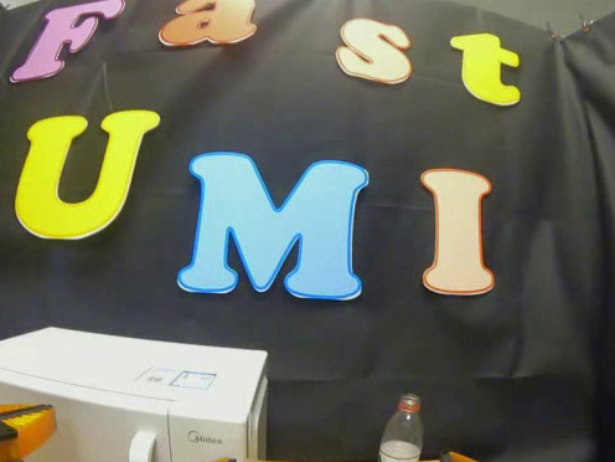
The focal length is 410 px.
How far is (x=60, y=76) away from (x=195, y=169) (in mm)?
505

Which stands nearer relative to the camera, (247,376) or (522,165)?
(247,376)

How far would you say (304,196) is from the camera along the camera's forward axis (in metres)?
0.762

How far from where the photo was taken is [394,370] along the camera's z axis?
69.2 centimetres

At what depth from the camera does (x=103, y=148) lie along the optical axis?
749 millimetres

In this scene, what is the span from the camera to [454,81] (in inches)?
33.90

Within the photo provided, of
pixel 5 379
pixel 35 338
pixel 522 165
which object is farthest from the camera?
pixel 522 165

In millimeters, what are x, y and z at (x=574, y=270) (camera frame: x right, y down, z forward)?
(573, 72, 714)

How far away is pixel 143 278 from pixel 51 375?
0.360 m

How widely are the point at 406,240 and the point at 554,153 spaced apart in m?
0.475

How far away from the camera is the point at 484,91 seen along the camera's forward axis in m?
0.857

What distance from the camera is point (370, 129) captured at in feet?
2.649

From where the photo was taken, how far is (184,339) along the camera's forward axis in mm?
681

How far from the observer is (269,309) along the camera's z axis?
0.708 metres

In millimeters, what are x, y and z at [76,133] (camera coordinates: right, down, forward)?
(-505, -264, 749)

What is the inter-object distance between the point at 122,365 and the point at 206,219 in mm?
367

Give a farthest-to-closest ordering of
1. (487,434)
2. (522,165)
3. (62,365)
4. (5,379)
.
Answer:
(522,165) > (487,434) > (62,365) > (5,379)

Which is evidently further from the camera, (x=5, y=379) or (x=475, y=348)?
(x=475, y=348)

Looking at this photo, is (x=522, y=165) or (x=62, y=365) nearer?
(x=62, y=365)

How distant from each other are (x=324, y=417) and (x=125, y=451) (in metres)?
0.445

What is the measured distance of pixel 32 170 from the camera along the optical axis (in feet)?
2.357

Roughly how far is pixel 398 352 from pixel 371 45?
79.5 centimetres

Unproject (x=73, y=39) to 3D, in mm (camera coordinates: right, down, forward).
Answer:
(-620, -610, 808)
